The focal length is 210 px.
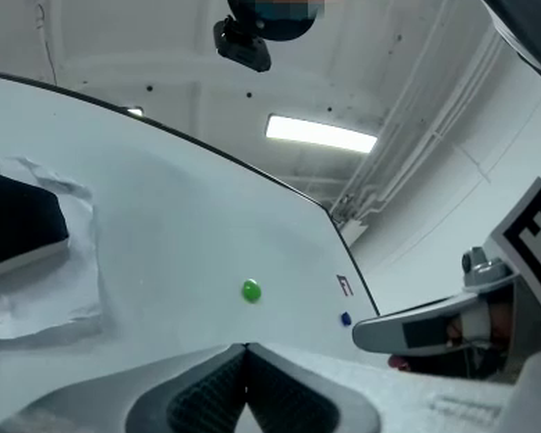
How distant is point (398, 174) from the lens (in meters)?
2.616

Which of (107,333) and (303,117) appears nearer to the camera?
(107,333)

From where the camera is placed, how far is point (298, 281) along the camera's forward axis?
0.376 m

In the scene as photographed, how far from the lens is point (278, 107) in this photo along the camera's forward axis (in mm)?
2437

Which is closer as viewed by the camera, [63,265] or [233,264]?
[63,265]

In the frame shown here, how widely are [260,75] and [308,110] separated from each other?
0.768m

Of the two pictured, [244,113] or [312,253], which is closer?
[312,253]

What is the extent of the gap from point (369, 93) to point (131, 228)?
3.245 meters

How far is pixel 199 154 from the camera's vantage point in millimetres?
427

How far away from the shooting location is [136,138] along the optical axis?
0.320 m

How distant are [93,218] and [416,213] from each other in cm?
357.6

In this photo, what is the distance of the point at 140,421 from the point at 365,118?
11.212ft

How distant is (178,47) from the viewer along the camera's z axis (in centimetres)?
164.6

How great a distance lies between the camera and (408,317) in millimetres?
129

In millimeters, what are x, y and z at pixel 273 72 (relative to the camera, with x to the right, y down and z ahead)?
(78, -1578, 2101)

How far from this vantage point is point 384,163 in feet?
9.599

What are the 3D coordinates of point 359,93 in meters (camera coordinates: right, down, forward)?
(1.193, -1.600, 2.516)

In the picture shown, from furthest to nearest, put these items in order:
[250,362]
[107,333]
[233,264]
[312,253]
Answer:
[312,253]
[233,264]
[107,333]
[250,362]

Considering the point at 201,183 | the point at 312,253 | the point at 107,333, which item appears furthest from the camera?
the point at 312,253

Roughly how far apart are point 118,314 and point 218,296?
0.117 metres

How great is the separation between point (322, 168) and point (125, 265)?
127.31 inches

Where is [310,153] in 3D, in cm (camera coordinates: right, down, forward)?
(56.2, -88.6, 292.4)

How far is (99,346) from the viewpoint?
0.382 ft
